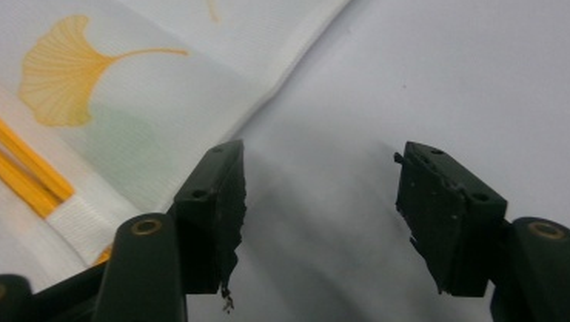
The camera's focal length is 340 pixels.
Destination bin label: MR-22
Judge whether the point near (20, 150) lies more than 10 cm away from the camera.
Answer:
Yes.
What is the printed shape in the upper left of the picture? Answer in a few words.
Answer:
A yellow fan-shaped leaf
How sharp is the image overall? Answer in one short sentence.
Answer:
The image is a little soft and grainy, with limited fine detail.
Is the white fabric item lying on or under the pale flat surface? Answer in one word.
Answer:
On
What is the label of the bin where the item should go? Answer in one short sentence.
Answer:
The item should go in the bin labelled MR-22.
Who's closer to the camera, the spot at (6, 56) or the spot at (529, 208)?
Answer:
The spot at (529, 208).
